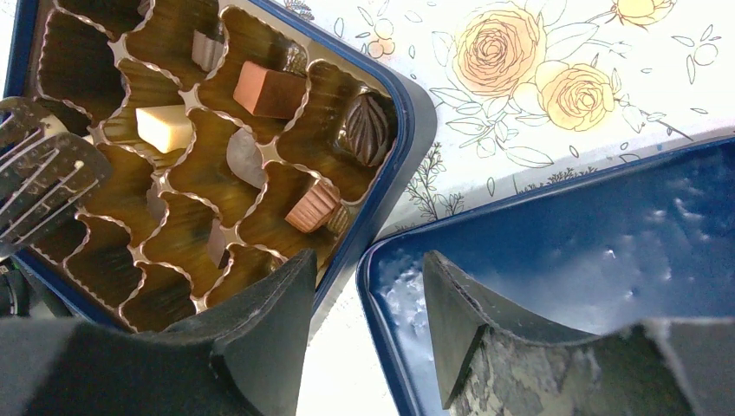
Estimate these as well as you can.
The arm sets a ruler down so it separates the chocolate at (363, 139) from the brown moulded insert at (77, 77). Which side of the ruler is the chocolate at (363, 139) on in the image, left or right?

Right

If the arm picks up the chocolate at (363, 139) and sets it down on the brown moulded insert at (77, 77), is its sideways motion in the image rightward?

No

